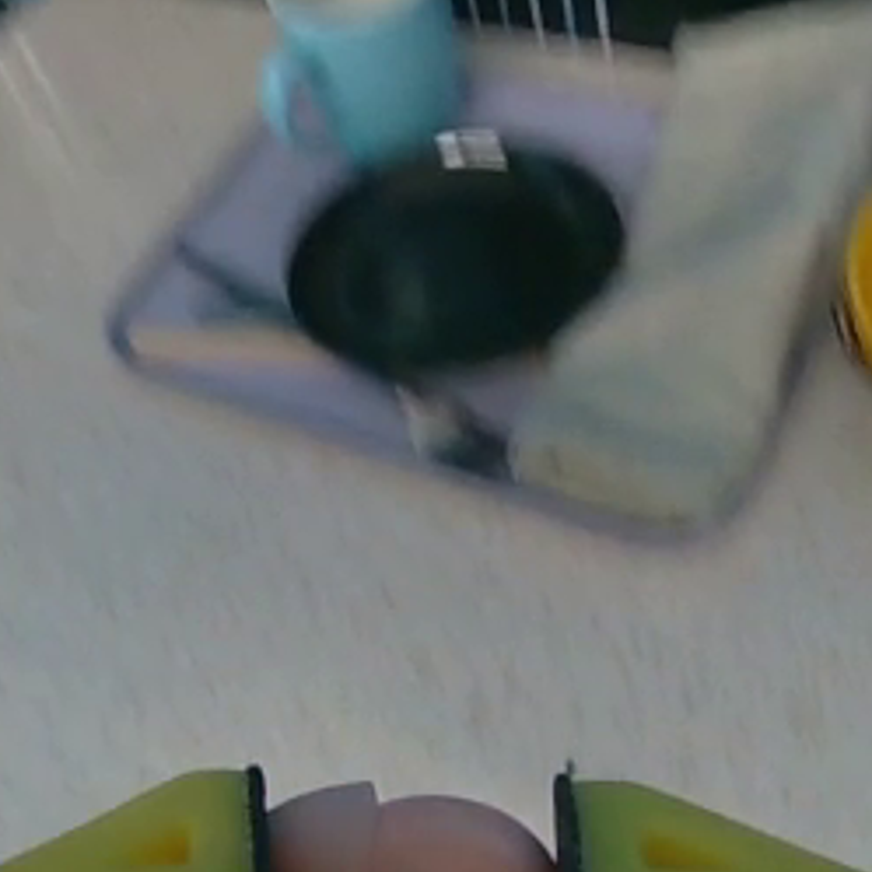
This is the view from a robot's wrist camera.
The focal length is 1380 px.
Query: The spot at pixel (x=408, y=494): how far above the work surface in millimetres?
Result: 0 mm
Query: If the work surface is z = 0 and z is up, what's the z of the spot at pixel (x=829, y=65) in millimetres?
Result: 58 mm
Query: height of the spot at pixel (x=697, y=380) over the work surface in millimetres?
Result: 32 mm
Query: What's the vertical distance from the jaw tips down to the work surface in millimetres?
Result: 371 mm
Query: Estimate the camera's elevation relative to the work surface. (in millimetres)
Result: 463 mm
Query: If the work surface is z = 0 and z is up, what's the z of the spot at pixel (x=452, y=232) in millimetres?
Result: 16 mm
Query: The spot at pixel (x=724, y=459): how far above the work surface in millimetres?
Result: 25 mm
